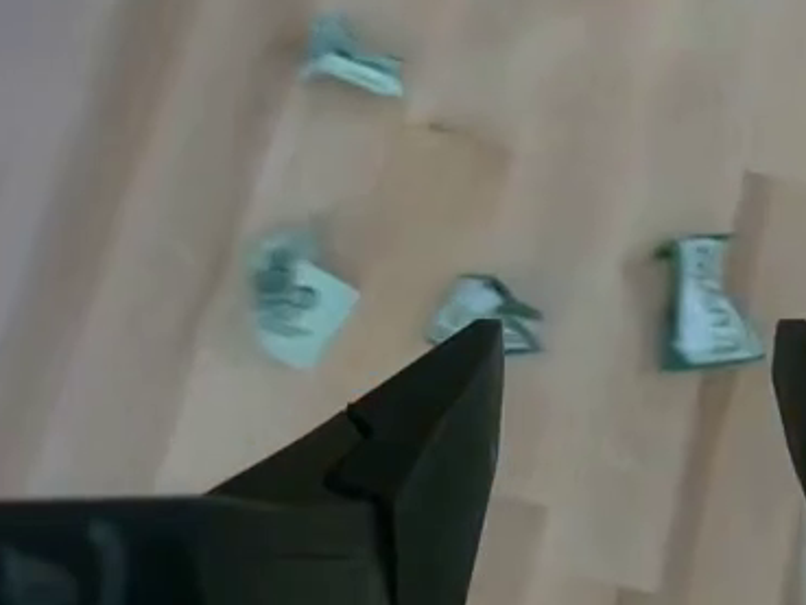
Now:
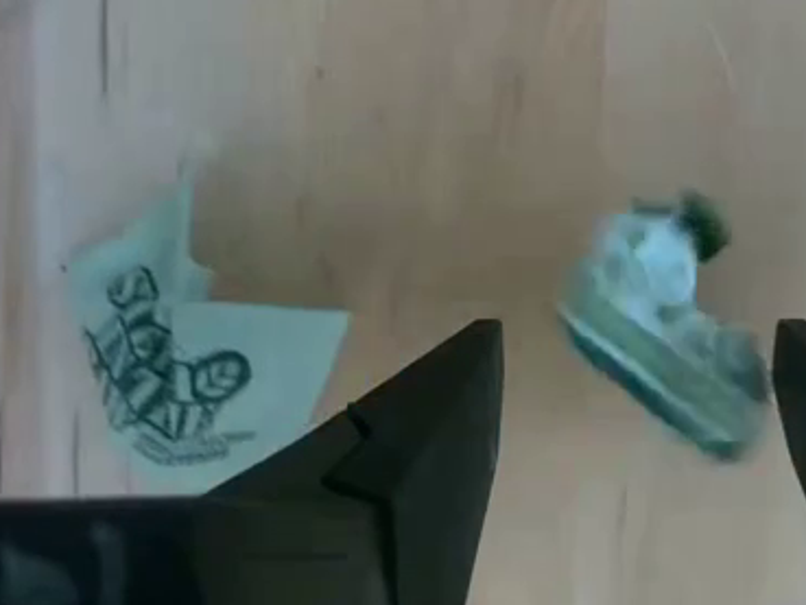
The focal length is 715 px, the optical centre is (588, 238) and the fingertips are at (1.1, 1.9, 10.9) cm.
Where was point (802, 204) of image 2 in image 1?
[575, 291]
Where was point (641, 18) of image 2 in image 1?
[521, 199]
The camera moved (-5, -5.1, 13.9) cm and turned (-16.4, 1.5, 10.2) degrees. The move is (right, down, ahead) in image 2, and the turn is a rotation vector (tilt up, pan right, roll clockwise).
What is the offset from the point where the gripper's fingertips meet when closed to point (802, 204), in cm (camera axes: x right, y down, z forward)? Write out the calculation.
In image 1: (575, 291)
Lens distortion: small
Without the rotation = (575, 291) rotated by (16.4, -1.5, -10.2) degrees = (547, 88)
Parallax in x = 547 − 802 = -255 px
Pixels from centre = 547 − 588 = -41 px
Depth = (focal length × move right − pixels from centre × move ahead) / parallax = (715 × (-5) − (-41) × 13.9) / (-255) = (-3575 − (-569.9)) / (-255) = -3005.1 / (-255) = 11.8 cm
Right of the camera = (x − centre x) × depth / focal length = (802 − 588) × 11.8 / 715 = 3.5 cm
Down from the camera = (y − centre y) × depth / focal length = (204 − 238) × 11.8 / 715 = -0.6 cm
From the fingertips = (right, down, depth) − fingertips = (3.5, -0.6, 11.8) − (1.1, 1.9, 10.9) = (2.4, -2.5, 0.9) cm
If I closed now, would that point be between the fingertips? no
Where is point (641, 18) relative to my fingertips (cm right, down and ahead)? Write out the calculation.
In image 1: (521, 199)
Lens distortion: small
Without the rotation = (521, 199) rotated by (16.4, -1.5, -10.2) degrees = (472, 1)
Parallax in x = 472 − 641 = -169 px
Pixels from centre = 472 − 588 = -116 px
Depth = (focal length × move right − pixels from centre × move ahead) / parallax = (715 × (-5) − (-116) × 13.9) / (-169) = (-3575 − (-1612.4)) / (-169) = -1962.6 / (-169) = 11.6 cm
Right of the camera = (x − centre x) × depth / focal length = (641 − 588) × 11.6 / 715 = 0.9 cm
Down from the camera = (y − centre y) × depth / focal length = (18 − 238) × 11.6 / 715 = -3.6 cm
From the fingertips = (right, down, depth) − fingertips = (0.9, -3.6, 11.6) − (1.1, 1.9, 10.9) = (-0.2, -5.5, 0.7) cm
If I closed now, would that point be between the fingertips? no
